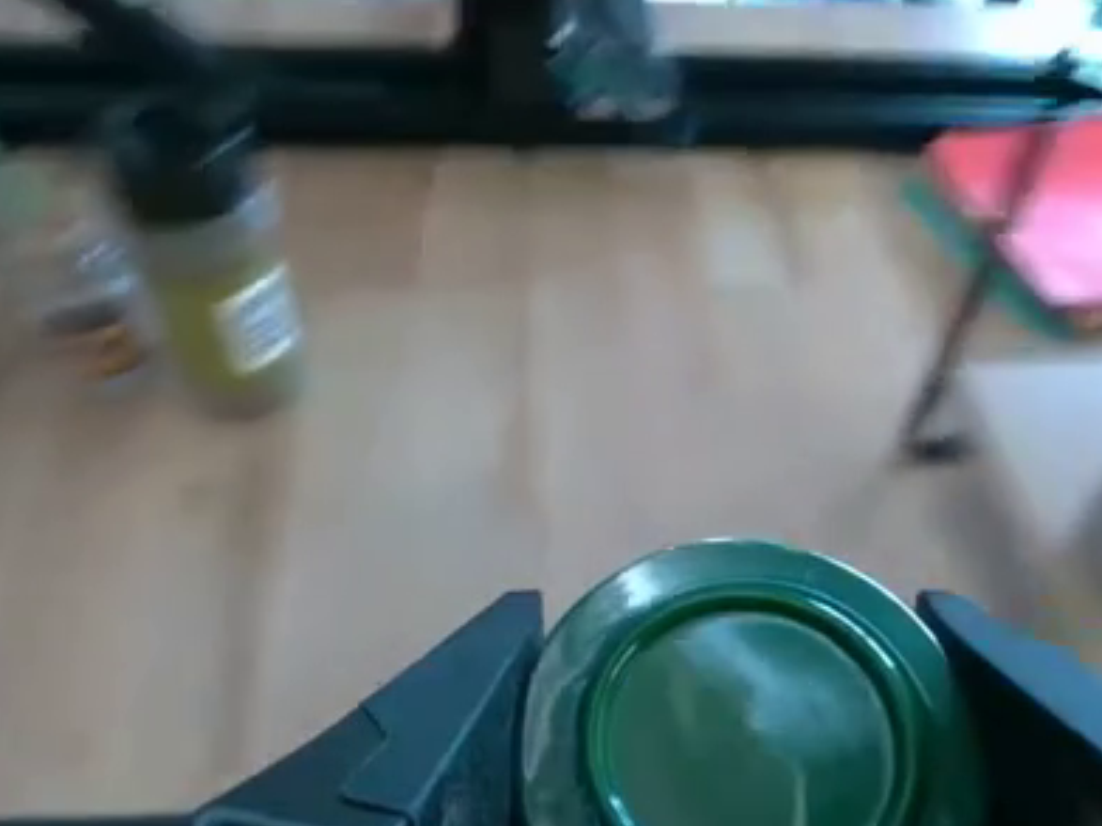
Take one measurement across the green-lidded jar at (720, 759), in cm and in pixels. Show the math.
Physical size ≈ 4.2 cm
Edge pixels: (522, 759), (976, 759)
Size in pixels = 976 − 522 = 454 px
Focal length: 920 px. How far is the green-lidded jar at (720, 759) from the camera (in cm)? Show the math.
Depth = focal length × physical size ÷ size in pixels = 920 × 4.2 ÷ 454 = 8.5 cm
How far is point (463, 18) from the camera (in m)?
0.434
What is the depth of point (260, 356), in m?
0.325
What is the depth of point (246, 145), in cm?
28.8
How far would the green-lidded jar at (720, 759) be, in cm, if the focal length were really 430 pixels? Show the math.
Depth = focal length × physical size ÷ size in pixels = 430 × 4.2 ÷ 454 = 4.0 cm
